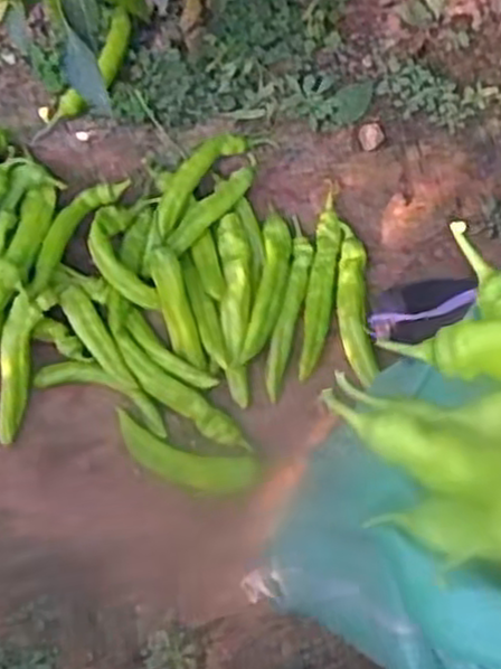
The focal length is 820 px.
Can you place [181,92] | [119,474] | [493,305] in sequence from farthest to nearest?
[181,92] > [119,474] > [493,305]

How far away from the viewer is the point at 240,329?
1.05 metres

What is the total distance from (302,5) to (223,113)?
18.7 centimetres

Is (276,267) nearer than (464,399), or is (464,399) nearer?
(464,399)

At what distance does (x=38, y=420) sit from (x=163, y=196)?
1.091 feet

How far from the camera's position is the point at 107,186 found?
1.12 meters

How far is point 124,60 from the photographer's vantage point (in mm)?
1167

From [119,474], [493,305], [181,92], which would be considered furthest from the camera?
[181,92]

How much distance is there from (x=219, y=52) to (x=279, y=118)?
0.12 metres

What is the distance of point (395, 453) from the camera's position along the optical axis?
0.48 meters

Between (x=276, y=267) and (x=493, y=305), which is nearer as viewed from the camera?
(x=493, y=305)

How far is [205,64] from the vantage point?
115.5 cm

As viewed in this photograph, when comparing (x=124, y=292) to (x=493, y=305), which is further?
(x=124, y=292)

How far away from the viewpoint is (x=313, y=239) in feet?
3.68

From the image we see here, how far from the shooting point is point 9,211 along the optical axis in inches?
41.84

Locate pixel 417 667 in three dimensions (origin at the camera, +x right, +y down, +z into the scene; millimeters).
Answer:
(107, 214, 512)

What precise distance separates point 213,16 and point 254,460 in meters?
0.60

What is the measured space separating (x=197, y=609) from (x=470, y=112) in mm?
757

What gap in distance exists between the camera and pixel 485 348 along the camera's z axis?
49.3 cm

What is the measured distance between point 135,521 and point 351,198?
51.9 centimetres

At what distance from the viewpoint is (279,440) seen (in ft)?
3.42

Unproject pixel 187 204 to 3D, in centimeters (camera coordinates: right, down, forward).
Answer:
(-8.2, -17.0, 109.5)

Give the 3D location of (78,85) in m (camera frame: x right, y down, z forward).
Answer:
(-0.234, -0.339, 1.155)
